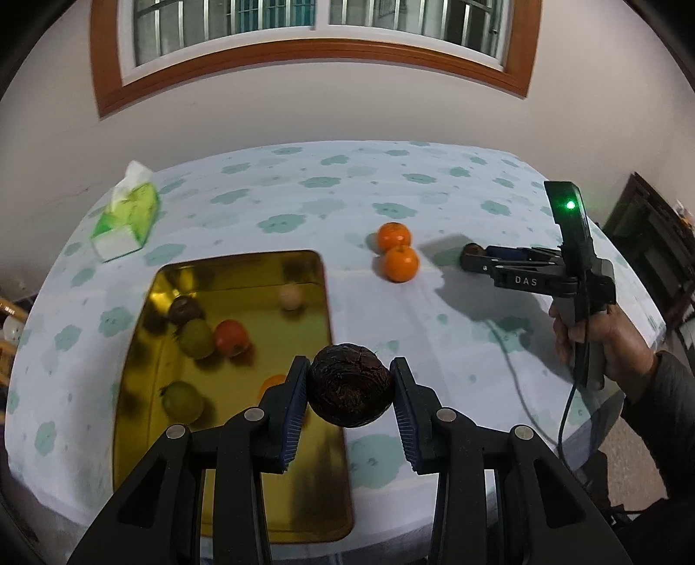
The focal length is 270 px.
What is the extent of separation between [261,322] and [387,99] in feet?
2.575

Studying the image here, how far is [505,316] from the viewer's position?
0.269 meters

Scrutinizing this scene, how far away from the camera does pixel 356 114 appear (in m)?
0.690

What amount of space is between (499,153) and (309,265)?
2.561ft

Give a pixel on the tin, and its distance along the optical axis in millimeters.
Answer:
[152, 347], 201 millimeters

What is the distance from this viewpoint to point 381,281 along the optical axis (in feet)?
0.956

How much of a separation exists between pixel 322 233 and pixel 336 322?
0.136 meters

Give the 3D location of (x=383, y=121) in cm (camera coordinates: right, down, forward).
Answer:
(11.1, -55.1, 72.2)

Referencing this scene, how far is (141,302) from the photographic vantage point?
0.254m

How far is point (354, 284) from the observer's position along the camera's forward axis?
28.6 cm

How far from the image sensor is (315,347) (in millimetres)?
236

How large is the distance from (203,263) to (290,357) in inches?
4.90

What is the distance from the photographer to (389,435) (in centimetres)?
19.0

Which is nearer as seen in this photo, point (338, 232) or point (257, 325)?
point (257, 325)

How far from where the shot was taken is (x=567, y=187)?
154 millimetres

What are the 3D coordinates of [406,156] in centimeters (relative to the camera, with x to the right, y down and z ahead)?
(12.9, -31.0, 53.4)
